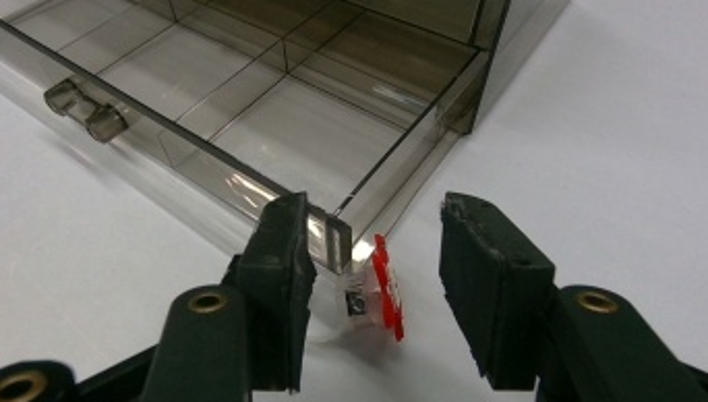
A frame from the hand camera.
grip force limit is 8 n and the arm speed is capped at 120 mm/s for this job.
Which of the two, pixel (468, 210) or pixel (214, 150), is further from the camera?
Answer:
Pixel (214, 150)
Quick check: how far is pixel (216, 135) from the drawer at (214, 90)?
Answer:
2.8cm
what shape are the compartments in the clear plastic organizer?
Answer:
rectangular
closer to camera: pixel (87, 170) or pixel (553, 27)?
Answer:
Pixel (87, 170)
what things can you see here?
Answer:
there's a see-through smoky plastic drawer unit pulled open, a small clear and red item, and two dark gripper fingers over a white surface.
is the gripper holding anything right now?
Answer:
no, nothing held
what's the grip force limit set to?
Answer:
the grip force limit is 8 n.
